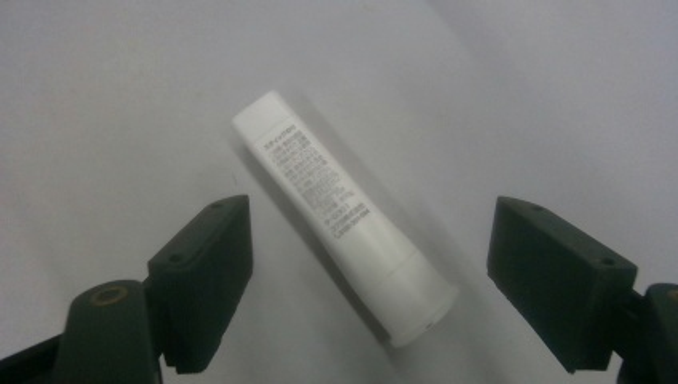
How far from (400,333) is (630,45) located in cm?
15.2

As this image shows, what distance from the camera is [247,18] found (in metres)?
0.14

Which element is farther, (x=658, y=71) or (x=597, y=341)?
(x=658, y=71)

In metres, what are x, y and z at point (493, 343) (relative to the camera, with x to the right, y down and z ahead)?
(0.054, 0.053, 0.121)

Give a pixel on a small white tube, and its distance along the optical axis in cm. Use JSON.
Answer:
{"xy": [344, 212], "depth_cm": 10.5}

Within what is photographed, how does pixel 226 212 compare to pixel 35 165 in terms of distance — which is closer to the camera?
pixel 226 212

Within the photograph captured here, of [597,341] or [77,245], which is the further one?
[77,245]

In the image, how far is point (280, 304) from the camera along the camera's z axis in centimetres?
12.2

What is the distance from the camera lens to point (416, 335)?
0.10 metres

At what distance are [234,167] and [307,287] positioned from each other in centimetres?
5.2

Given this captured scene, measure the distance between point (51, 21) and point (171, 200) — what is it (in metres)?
0.09

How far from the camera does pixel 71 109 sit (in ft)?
0.44

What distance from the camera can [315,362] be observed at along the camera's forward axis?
118 millimetres

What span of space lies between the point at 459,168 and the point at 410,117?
28 mm

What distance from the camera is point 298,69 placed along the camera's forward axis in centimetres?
13.9

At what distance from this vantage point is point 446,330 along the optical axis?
0.397 ft

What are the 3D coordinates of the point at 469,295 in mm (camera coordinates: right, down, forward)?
(47, 37, 124)

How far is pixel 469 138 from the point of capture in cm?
13.5
